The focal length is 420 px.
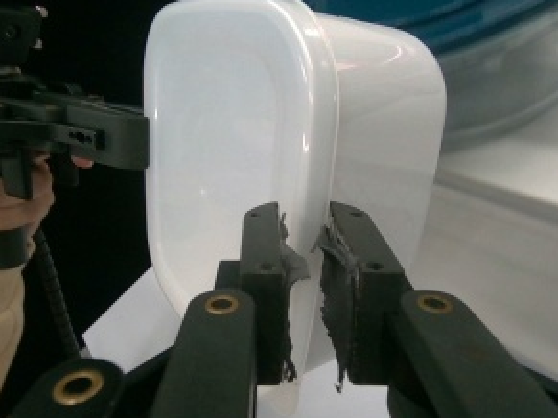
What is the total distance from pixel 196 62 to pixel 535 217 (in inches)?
12.97

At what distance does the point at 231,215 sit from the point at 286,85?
0.07m

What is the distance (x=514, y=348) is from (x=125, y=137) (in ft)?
0.99

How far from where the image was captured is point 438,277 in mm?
369

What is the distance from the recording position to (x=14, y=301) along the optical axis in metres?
0.30

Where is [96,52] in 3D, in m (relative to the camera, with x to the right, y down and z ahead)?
(-0.462, -0.396, 1.045)

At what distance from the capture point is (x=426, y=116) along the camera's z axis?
0.504 feet

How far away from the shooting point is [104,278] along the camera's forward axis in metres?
1.26

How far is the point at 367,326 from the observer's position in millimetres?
76

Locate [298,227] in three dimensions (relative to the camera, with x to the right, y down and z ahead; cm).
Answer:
(0.5, 0.4, 10.3)

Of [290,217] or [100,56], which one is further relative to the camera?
[100,56]

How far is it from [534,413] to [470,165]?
418 mm

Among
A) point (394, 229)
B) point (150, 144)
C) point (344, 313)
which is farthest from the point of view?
point (150, 144)

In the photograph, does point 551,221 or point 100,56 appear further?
point 100,56

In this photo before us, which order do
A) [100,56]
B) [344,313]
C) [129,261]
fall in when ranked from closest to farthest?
[344,313]
[100,56]
[129,261]

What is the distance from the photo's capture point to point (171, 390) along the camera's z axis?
50 millimetres

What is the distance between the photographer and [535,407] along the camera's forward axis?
4.9cm

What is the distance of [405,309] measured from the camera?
69mm

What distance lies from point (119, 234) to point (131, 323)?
770 mm

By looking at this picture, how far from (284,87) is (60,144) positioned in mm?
135

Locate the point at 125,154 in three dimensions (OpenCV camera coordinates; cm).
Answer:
(-6.9, -2.5, 18.5)

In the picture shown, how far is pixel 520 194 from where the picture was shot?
0.38 m

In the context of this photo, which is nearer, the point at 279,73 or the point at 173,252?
the point at 279,73
